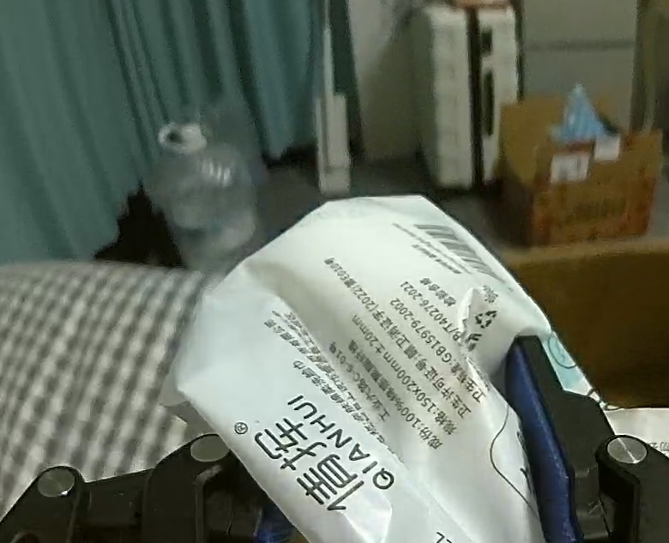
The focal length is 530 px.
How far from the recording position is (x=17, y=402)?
315mm

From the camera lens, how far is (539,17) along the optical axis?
4.398 ft

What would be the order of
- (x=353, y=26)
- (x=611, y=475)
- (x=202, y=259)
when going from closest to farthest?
(x=611, y=475), (x=202, y=259), (x=353, y=26)

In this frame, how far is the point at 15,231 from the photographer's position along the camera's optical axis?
1.23 m

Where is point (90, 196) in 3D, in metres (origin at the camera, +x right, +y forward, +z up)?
(-0.827, 1.632, 0.230)

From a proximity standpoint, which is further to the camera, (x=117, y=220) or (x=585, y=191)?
(x=117, y=220)

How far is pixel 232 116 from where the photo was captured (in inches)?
74.38

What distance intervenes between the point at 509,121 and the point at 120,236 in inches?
54.27

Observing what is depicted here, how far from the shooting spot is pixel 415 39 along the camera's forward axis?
1585 mm

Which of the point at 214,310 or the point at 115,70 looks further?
the point at 115,70

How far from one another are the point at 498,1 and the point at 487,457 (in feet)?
5.07

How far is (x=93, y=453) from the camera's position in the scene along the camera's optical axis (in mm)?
283

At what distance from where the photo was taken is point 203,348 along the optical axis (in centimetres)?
9.5

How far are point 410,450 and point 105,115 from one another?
1.94 meters

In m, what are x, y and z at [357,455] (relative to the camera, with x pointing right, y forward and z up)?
(0.003, 0.081, -0.029)

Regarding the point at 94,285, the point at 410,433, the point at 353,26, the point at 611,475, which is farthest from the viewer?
the point at 353,26

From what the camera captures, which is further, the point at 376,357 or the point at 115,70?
the point at 115,70

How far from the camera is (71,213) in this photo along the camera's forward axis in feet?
4.97

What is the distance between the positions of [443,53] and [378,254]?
1460 mm

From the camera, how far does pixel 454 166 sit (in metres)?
1.64

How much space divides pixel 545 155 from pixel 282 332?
4.304 ft

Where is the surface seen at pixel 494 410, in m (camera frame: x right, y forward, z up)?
(0.028, 0.089, -0.025)

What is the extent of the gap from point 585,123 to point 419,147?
0.80 metres
